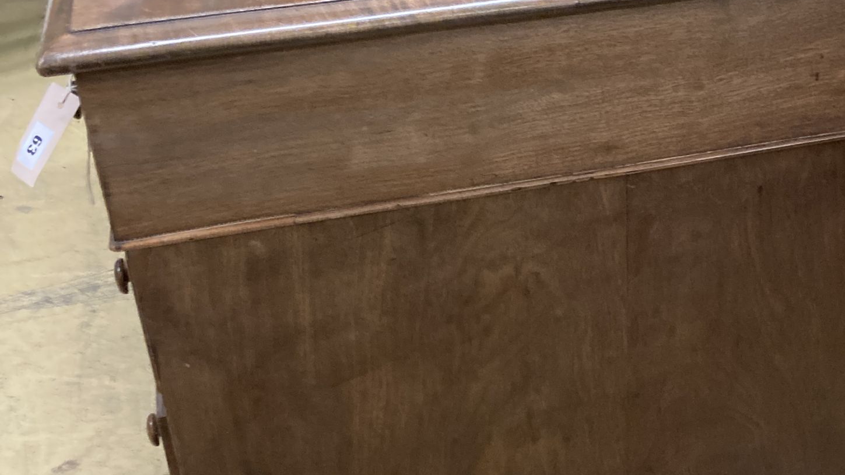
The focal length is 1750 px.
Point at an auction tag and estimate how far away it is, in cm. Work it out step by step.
Location: (44, 132)
Edges: (21, 180), (69, 85)
Apparent span = √((69 - 21)² + (180 - 85)²) = 106 px
Actual span ≈ 8.4 cm
Distance = focal length × actual span / apparent span = 1750 × 8.4 / 106 = 138.7 cm
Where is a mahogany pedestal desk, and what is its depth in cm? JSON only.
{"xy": [523, 199], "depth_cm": 126.9}
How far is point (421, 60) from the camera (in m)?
1.19
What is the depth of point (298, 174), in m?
1.21
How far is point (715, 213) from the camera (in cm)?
132.6
